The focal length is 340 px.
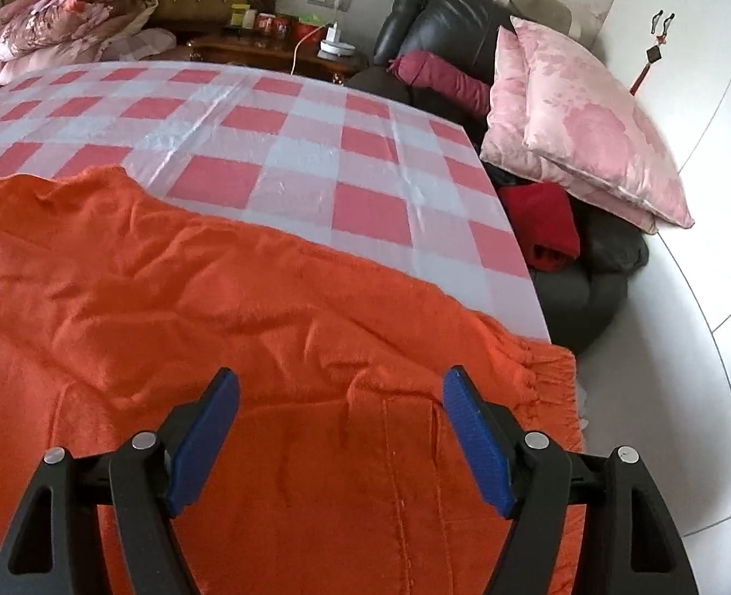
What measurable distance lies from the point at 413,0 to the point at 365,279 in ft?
3.780

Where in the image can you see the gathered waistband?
[550,378]

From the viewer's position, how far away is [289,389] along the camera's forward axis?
0.129m

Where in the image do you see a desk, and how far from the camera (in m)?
(285, 137), 0.268 m

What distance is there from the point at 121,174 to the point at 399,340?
19.8 cm

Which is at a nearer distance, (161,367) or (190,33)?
(161,367)

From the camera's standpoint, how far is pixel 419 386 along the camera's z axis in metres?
0.143

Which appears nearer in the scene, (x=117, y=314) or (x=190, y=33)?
(x=117, y=314)

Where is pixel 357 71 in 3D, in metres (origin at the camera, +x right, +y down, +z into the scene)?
(-0.013, -0.679, 0.865)

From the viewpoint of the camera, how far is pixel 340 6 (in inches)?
38.44

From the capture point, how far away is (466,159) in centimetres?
35.7

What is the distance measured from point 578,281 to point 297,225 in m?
0.723

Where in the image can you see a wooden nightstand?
(275, 49)

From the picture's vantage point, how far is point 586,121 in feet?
1.716

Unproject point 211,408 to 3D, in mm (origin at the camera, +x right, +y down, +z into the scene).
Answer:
(-42, 31, 84)

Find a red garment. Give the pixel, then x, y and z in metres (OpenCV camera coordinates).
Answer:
(544, 225), at (0.374, -0.147, 0.627)

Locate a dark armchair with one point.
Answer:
(451, 15)

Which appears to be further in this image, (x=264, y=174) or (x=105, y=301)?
(x=264, y=174)

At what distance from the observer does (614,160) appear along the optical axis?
531mm

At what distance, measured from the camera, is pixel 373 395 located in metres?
0.136

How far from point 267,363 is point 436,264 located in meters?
0.136

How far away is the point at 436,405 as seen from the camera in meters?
0.139
